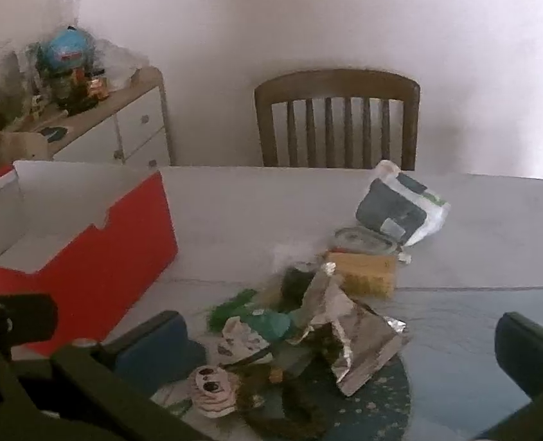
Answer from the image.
Which has the lower depth value, the yellow block at (361, 274) or pixel (415, 13)? The yellow block at (361, 274).
For pixel (331, 165) and the crumpled foil bag at (361, 334), how much farther from the camera is the first (cm)? 98.3 cm.
How far away does pixel (275, 192) sit from the point where this was shot (cm)? 68.0 cm.
What's farther from the viewpoint: pixel (22, 28) or pixel (524, 308)? Pixel (22, 28).
How much farther into the scene does pixel (133, 152) lie than pixel (24, 230) (cm)? 61.2 cm.
Measure how far pixel (24, 230) and the yellow block at (361, 274) are from each other. Report lengths in cm. 49.2 cm.
